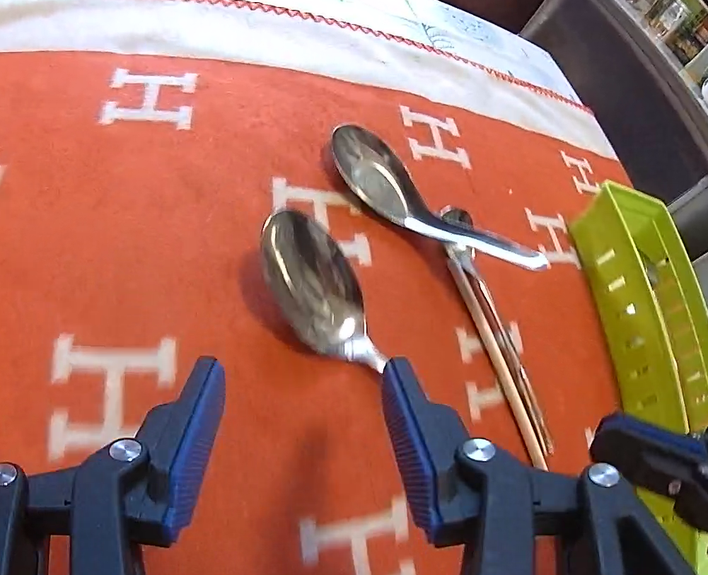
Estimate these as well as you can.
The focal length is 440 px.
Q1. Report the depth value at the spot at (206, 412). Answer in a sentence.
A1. Its depth is about 10.0 centimetres.

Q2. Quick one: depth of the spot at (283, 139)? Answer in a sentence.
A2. The spot at (283, 139) sits about 21.3 centimetres away.

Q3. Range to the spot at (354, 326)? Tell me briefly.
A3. Roughly 17.6 centimetres.

